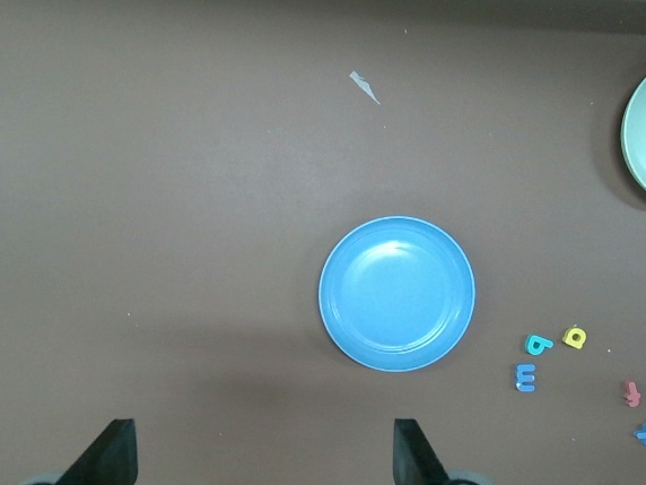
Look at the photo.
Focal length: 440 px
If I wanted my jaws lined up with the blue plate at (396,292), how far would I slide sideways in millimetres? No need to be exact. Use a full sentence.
The sideways correction needed to align the end effector with the blue plate at (396,292) is 142 millimeters right.

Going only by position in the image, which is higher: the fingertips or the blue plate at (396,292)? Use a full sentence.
In the image, the blue plate at (396,292) appears higher than the fingertips.

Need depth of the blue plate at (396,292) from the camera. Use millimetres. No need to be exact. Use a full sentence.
Measured from the camera, the blue plate at (396,292) is 564 millimeters away.

